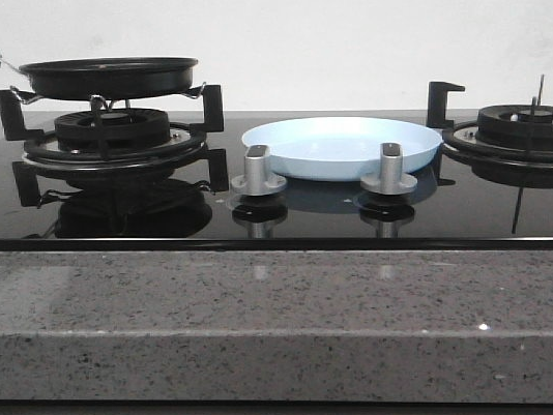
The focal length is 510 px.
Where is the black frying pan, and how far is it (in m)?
(88, 78), 0.438 m
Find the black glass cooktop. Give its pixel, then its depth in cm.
(457, 204), 83.5 cm
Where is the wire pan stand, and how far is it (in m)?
(198, 93), 0.533 m
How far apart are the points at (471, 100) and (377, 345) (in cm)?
64.3
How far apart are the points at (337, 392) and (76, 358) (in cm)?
12.5
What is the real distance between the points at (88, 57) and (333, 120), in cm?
44.0
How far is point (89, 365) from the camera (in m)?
0.24
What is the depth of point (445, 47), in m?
0.75
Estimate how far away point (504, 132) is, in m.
0.48
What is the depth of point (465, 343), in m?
0.23
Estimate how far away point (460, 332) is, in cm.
23.4
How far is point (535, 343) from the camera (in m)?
0.23
